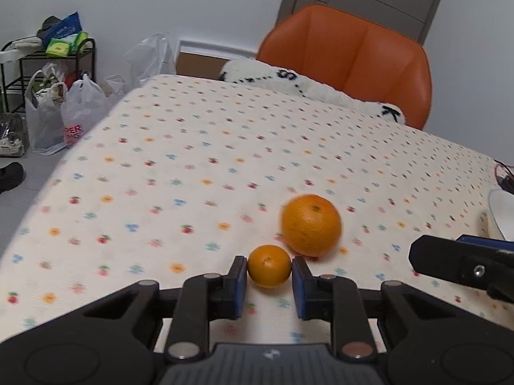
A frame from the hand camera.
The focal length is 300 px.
- Say someone nudges the white bowl located at (509, 213) straight away from the middle of the picture. Would it slide left or right?
A) left
B) right
- B)
- If I pad the canvas so the white bowl located at (509, 213) ends up centred, which side needs the extra padding, left or right?
A) right
B) left
- A)
